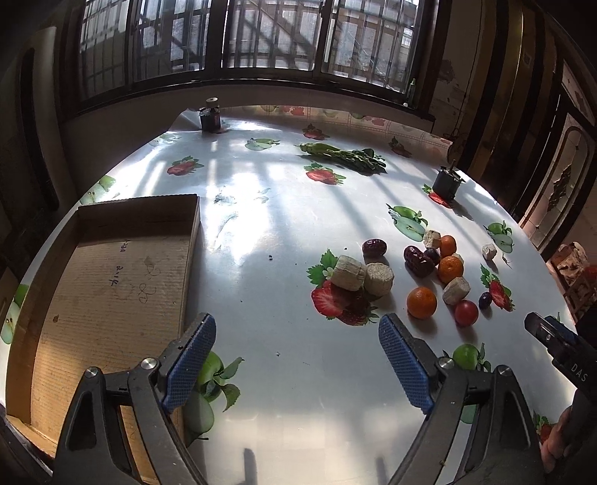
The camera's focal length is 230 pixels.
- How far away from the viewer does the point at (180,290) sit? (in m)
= 0.196
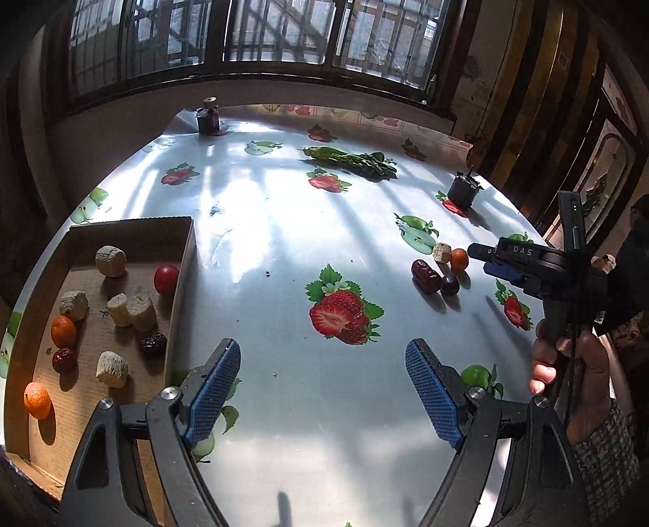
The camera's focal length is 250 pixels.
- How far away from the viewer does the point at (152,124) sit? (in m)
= 0.942
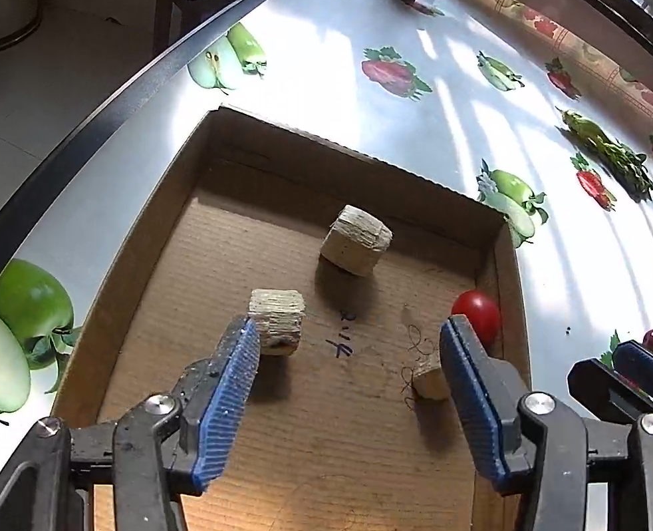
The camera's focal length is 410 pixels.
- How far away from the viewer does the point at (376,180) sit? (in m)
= 0.242
